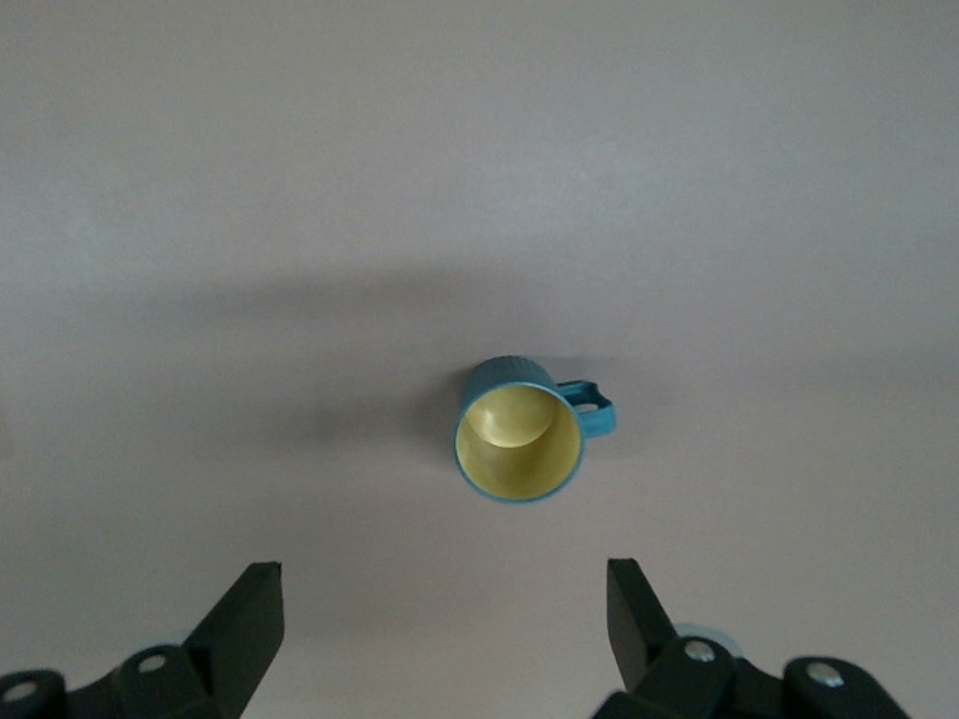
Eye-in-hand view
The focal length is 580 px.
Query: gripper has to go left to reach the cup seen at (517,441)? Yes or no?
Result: No.
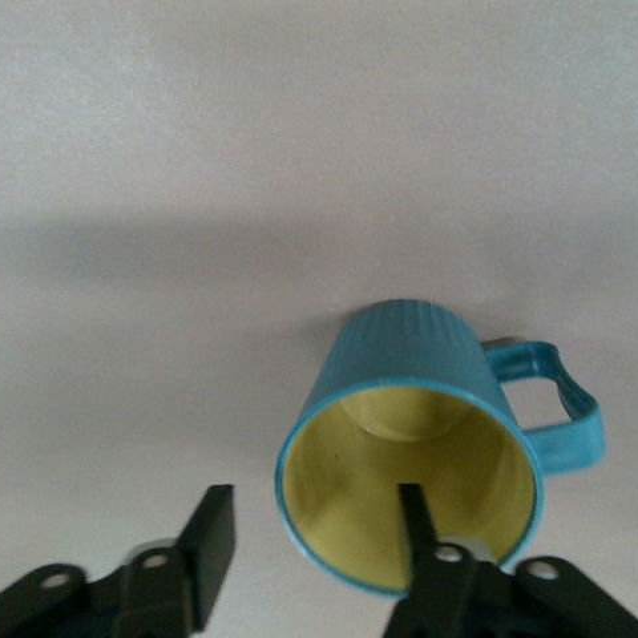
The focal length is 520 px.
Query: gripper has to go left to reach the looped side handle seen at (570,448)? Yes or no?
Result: No.
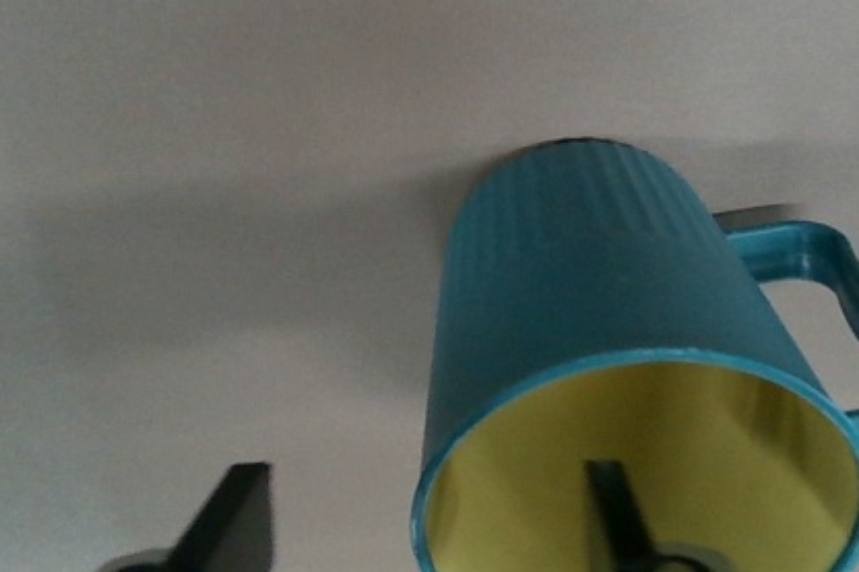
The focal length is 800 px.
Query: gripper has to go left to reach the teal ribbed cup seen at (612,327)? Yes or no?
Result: No.
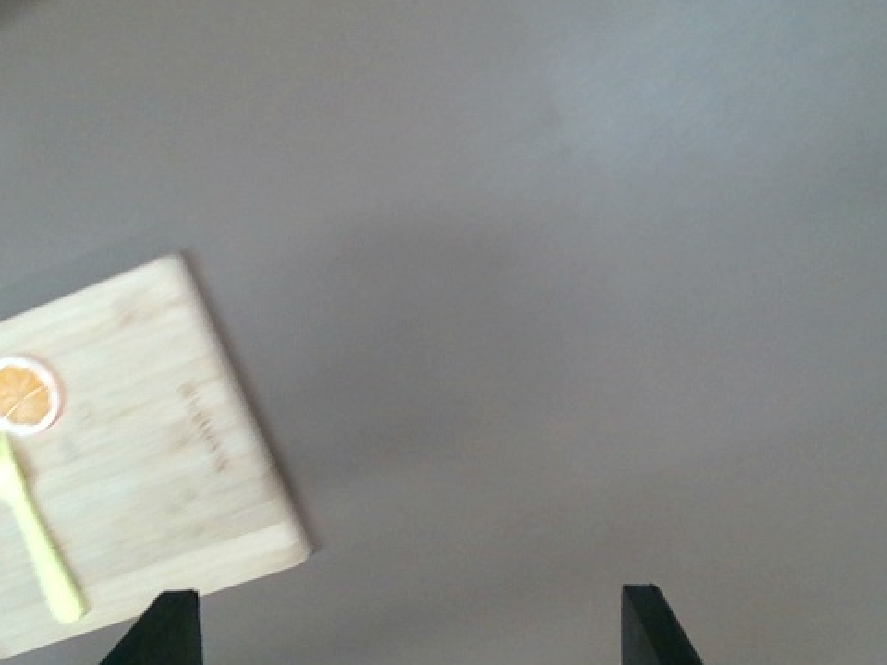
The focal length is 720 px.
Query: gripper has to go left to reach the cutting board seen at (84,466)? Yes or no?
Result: Yes.
